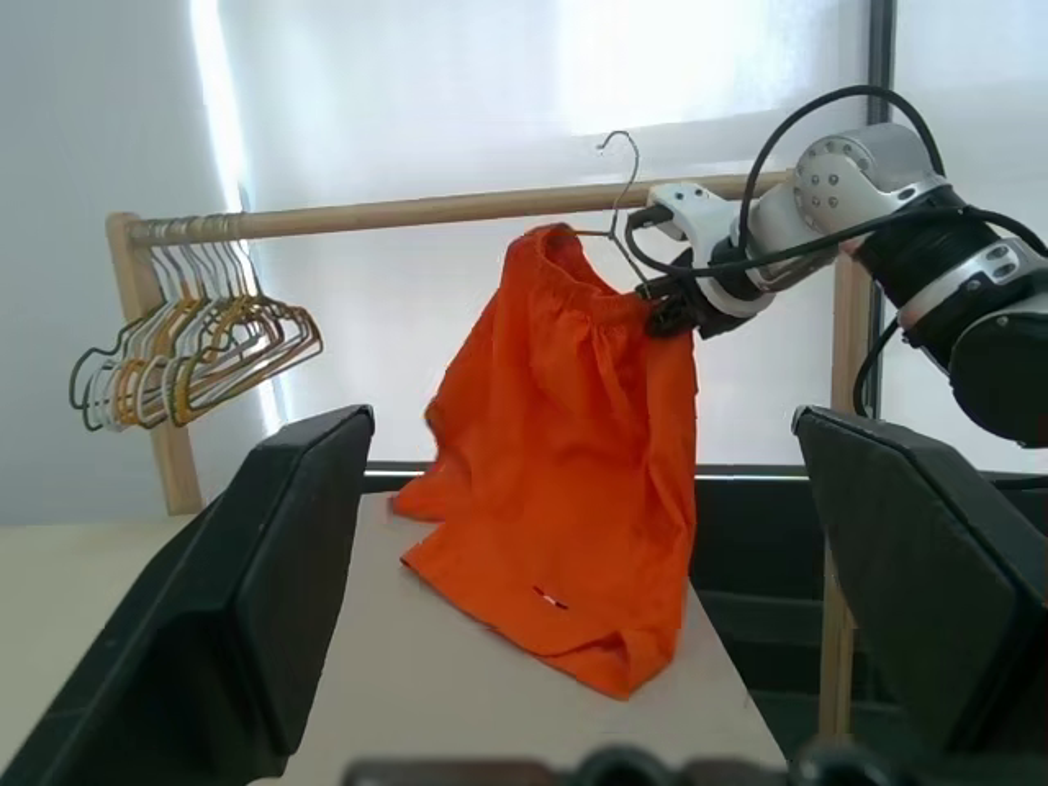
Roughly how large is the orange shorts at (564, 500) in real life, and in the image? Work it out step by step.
Physical size ≈ 25.7 cm
Opposite edges: (498, 631), (649, 337)
Size in pixels = √((649 − 498)² + (631 − 337)²) = 331 px
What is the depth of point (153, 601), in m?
0.061
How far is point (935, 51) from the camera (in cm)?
110.0
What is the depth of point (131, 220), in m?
0.680
